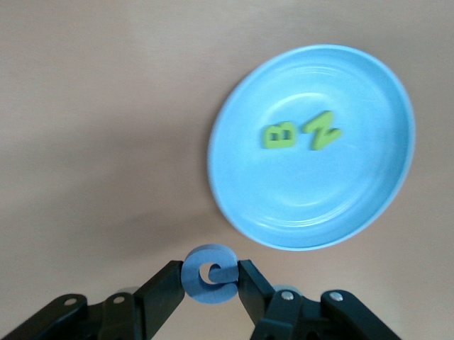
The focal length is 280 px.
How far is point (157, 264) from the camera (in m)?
0.293
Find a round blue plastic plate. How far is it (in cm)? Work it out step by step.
Position in the image: (313, 139)
Opposite edges: (233, 225), (389, 69)
Size in pixels = sqrt((389 - 233)^2 + (225 - 69)^2) = 221 px
Physical size: about 19.6 cm
Distance from the camera = focal length * physical size / size in pixels = 280 * 19.6 / 221 = 24.8 cm
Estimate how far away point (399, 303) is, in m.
0.364
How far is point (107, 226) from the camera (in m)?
0.272
